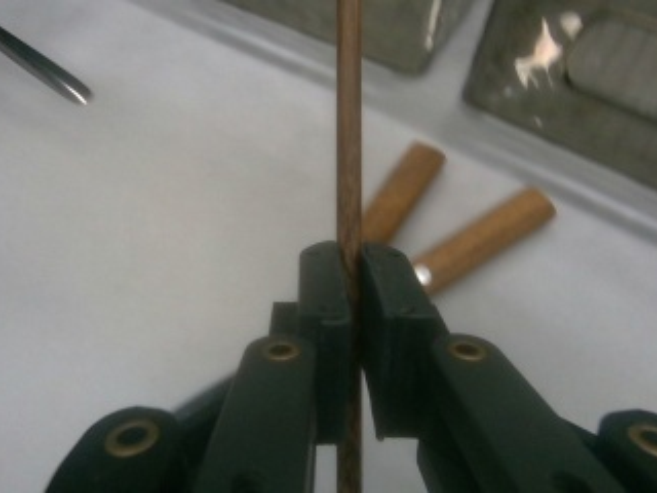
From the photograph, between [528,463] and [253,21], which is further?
[253,21]

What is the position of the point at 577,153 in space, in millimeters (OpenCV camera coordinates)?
(107, -40, 196)

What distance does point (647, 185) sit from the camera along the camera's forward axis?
18.9 cm

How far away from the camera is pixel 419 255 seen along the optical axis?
0.549 ft

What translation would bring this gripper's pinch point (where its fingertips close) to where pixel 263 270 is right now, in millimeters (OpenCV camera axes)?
(-29, 3, 62)

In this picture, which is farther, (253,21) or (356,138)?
(253,21)

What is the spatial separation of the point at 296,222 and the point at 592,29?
124 millimetres

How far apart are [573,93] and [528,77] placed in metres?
0.018

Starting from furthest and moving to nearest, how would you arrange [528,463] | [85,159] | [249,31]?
[249,31] > [85,159] > [528,463]

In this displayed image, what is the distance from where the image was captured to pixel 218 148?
201mm

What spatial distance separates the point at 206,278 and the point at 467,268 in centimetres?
9.9

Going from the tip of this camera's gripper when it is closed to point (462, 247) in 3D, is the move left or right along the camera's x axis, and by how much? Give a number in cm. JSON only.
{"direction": "right", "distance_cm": 4.5}

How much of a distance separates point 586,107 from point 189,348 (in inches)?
6.94

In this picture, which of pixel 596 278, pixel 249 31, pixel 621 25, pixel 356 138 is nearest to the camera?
pixel 356 138

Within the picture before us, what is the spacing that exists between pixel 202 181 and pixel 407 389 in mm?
148

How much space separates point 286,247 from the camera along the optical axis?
0.179 meters

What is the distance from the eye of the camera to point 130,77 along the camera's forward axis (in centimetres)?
22.1

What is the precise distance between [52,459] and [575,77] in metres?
0.229

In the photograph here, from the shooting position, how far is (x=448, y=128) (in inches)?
8.07

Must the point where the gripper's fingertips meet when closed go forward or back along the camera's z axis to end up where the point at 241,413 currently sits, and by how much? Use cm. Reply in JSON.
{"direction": "back", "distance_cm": 6.0}

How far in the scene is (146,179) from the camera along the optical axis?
193mm

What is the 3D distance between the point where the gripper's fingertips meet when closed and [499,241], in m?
0.082

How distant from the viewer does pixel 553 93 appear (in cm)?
17.9

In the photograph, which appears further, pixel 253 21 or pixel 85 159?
pixel 253 21

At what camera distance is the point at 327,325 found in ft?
0.225

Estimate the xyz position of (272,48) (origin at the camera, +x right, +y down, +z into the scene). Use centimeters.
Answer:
(-2.9, -10.3, 22.9)

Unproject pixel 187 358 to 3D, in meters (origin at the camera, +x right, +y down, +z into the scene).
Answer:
(-0.051, 0.041, 0.159)
